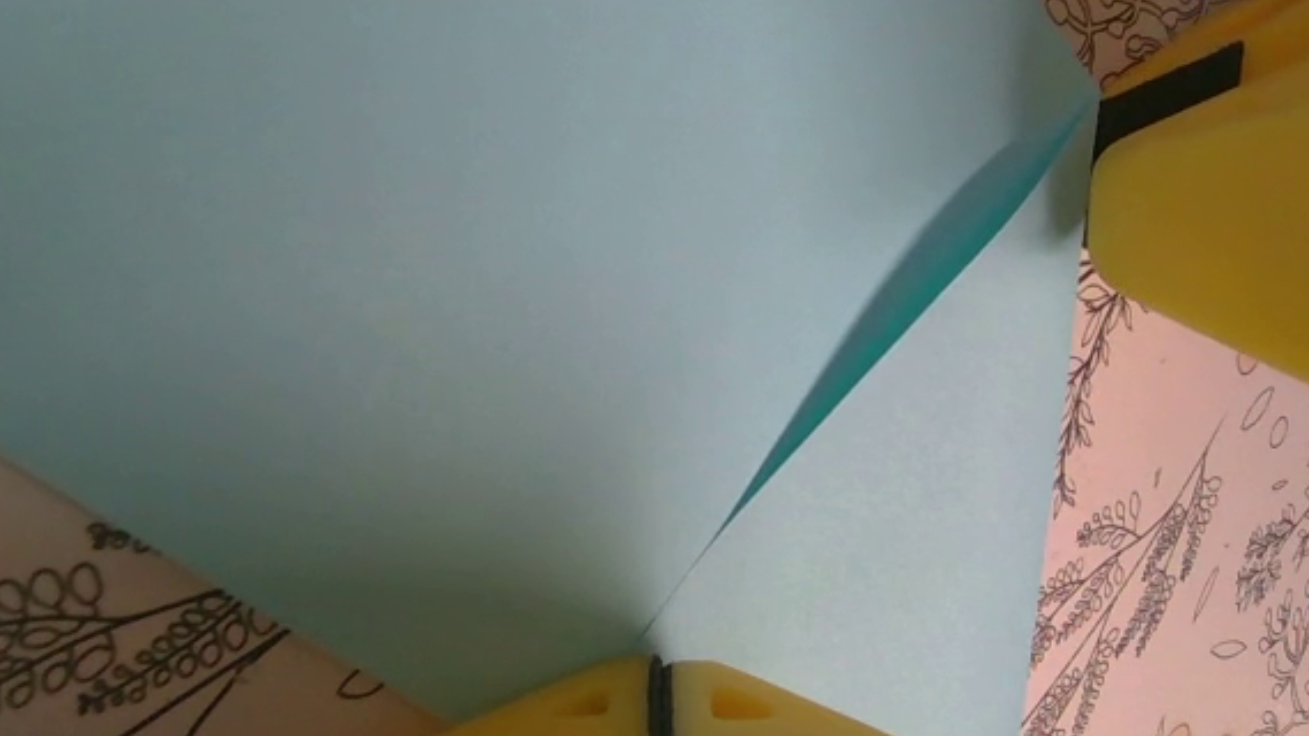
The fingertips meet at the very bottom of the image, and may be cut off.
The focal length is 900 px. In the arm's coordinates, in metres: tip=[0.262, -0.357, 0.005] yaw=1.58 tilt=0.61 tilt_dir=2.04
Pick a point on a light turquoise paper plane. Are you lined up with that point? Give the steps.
Light turquoise paper plane: pixel (408, 208)
Going straight down, the gripper lands at: (650, 700)
Error right in the picture ≈ -0.023 m
Error up in the picture ≈ 0.052 m
Picture right, in the arm's axes = (cos(yaw), sin(yaw)) = (cos(1.58), sin(1.58)) = (-0.009, 1.000)
Picture up, in the arm's axes = (-sin(yaw), cos(yaw)) = (-1.000, -0.009)
Move = error right · picture right + error up · picture up = -0.023 · (-0.009, 1.000) + 0.052 · (-1.000, -0.009) = (-0.052, -0.023) m
Goal = tip + move = (0.262, -0.357) + (-0.052, -0.023) = (0.210, -0.380) m
Distance to move = √((-0.052)² + (-0.023)²) = 0.057 m
Lined up (within 0.02 m)? 0.057 ≥ 0.02, so no
